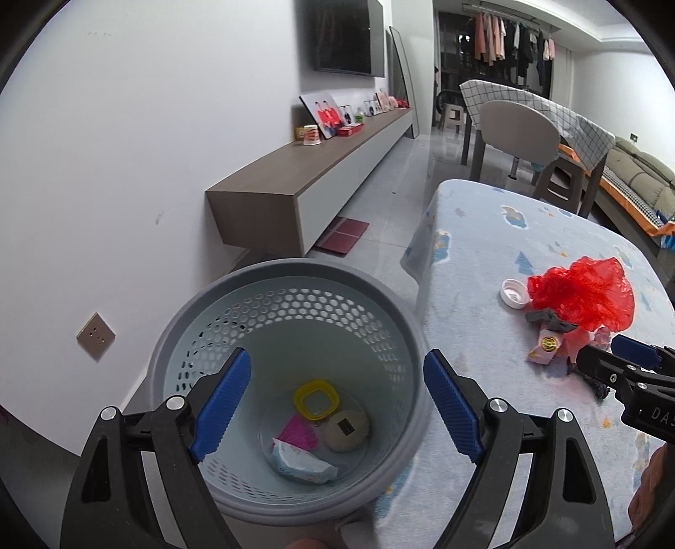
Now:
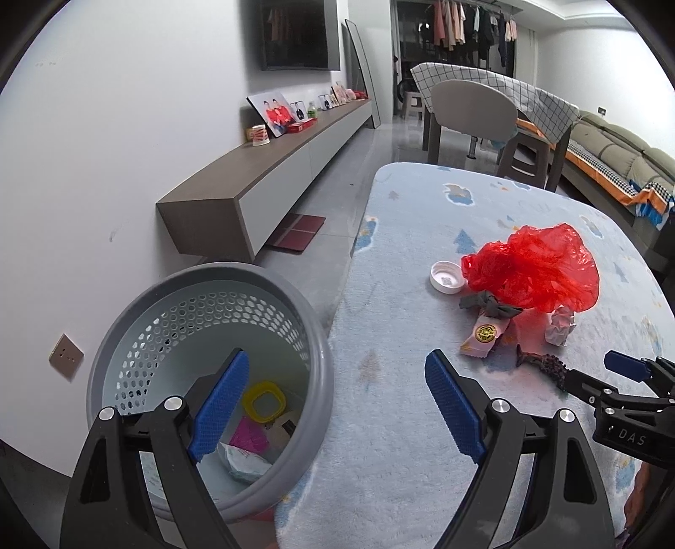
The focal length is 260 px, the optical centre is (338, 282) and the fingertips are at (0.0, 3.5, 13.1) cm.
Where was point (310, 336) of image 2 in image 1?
[416, 336]
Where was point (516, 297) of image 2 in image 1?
[571, 315]
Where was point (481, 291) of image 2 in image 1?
[546, 308]
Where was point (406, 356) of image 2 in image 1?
[487, 360]
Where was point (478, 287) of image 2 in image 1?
[541, 305]
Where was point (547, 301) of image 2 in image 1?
[592, 321]
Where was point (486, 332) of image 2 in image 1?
[550, 343]
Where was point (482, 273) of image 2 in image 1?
[547, 293]
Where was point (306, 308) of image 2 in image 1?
[405, 310]
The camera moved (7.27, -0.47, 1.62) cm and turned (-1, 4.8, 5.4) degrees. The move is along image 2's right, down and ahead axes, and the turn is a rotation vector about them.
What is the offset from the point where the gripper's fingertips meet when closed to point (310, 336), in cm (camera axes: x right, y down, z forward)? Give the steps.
Match in image 1: (416, 336)
Lens distortion: small
Without the rotation = (416, 336) rotated by (1, -4.8, -5.4) degrees = (397, 324)
Shift in x = 397 − 310 = 87 px
Pixels from centre = 397 − 338 = 59 px
Depth = (focal length × move right − pixels from centre × move ahead) / shift = (260 × 7.27 − 59 × 1.62) / 87 = (1890.2 − 95.58) / 87 = 1794.62 / 87 = 20.6 cm
Right of the camera = (x − centre x) × depth / focal length = (310 − 338) × 20.6 / 260 = -2.2 cm
Down from the camera = (y − centre y) × depth / focal length = (336 − 282) × 20.6 / 260 = 4.3 cm
Offset = (right, down, depth) − fingertips = (-2.2, 4.3, 20.6) − (0.0, 3.5, 13.1) = (-2.2, 0.8, 7.5) cm
Between the fingers? no
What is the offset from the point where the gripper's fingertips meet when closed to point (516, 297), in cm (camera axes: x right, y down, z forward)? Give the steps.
Match in image 1: (571, 315)
Lens distortion: too large to triangulate
Estimated depth ≈ 19.1 cm
Right of the camera ≈ 15.8 cm
Down from the camera ≈ 1.3 cm
Offset = (right, down, depth) − fingertips = (15.8, 1.3, 19.1) − (0.0, 3.5, 13.1) = (15.8, -2.2, 6.0) cm
Between the fingers? no
